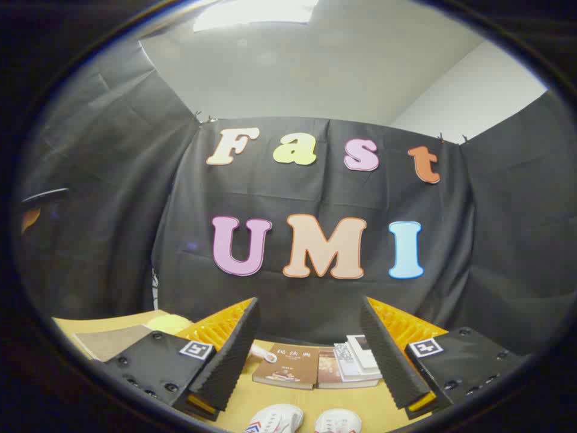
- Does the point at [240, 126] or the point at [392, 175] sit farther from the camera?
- the point at [240, 126]
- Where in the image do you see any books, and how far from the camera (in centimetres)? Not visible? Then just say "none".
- [324, 364], 43.5 centimeters
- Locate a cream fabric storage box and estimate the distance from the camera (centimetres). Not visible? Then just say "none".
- none
